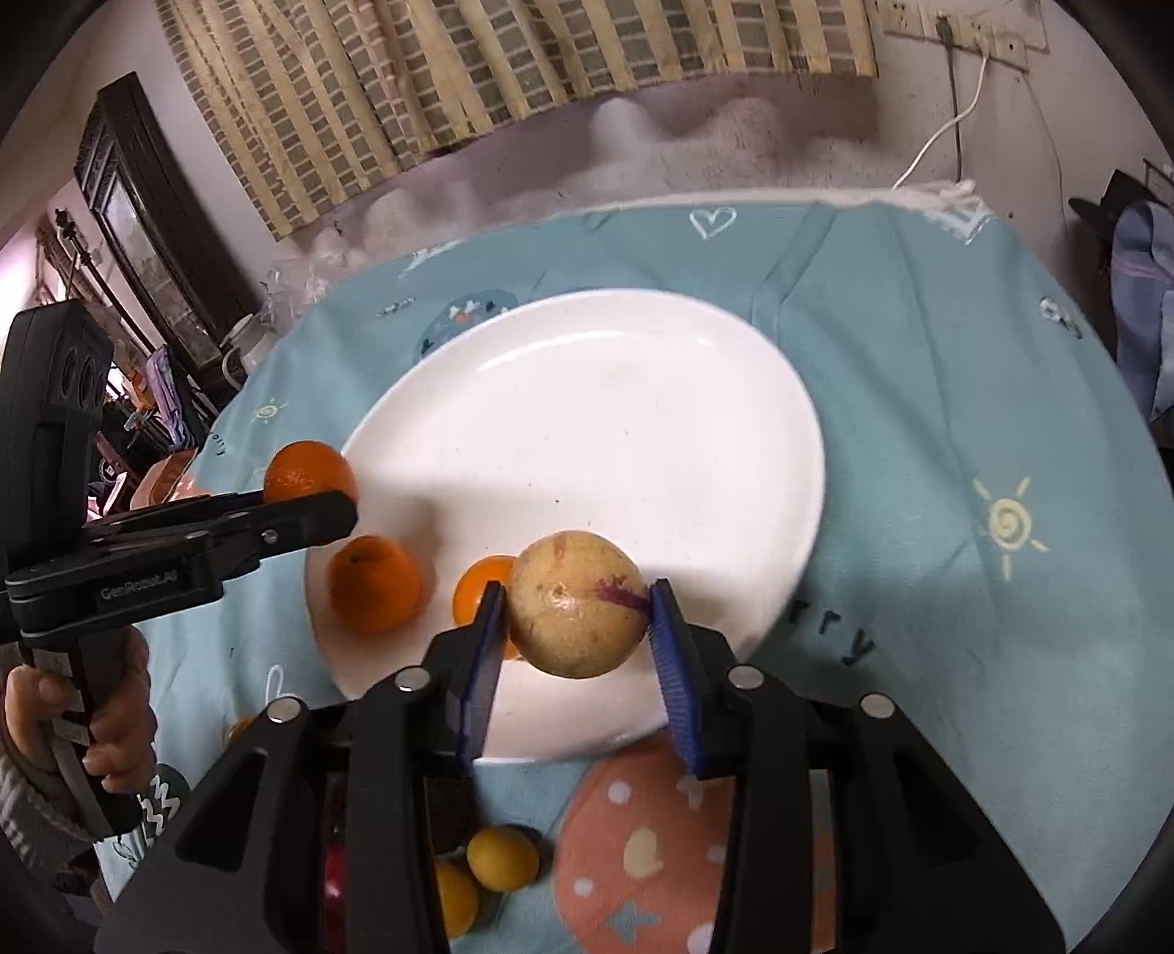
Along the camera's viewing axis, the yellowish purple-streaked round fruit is 4 inches out.
